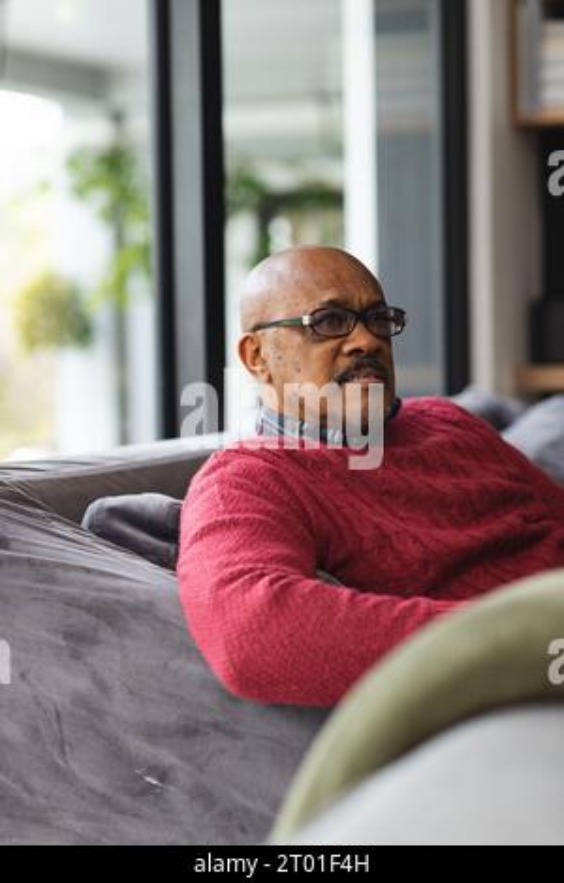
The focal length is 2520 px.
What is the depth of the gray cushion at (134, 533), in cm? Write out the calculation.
Endpoints: (83, 516), (178, 551)
True span ≈ 10.2 cm
Span in the image = √((178 − 83)² + (551 − 516)²) = 101 px
Distance = focal length × true span ÷ span in the image = 2520 × 10.2 ÷ 101 = 254.5 cm
